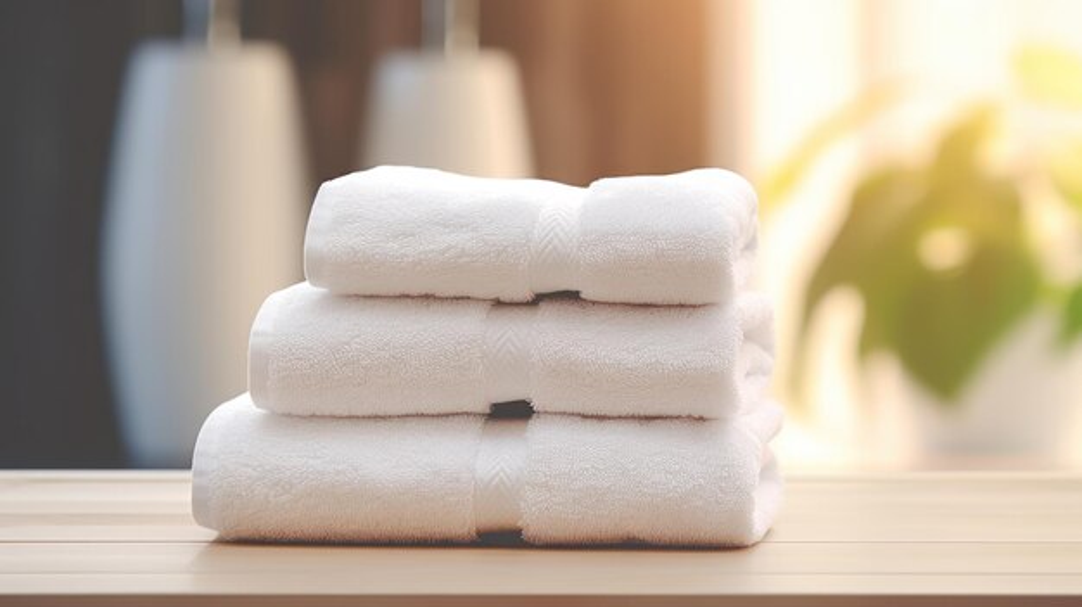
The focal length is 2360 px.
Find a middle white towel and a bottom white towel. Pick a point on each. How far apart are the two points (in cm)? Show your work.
Middle white towel: at (503, 357), depth ≈ 127.1 cm
Bottom white towel: at (488, 478), depth ≈ 126.5 cm
Gap across the image ≈ 6.5 cm
Depth gap = 127.1 - 126.5 = 0.6 cm
Total distance = √(gap across the image² + depth gap²) = √(6.5² + 0.6²) = 6.5 cm
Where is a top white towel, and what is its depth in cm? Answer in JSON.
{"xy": [533, 236], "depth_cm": 126.9}
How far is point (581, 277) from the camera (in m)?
1.263
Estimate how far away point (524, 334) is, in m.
1.273
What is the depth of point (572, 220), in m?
1.270
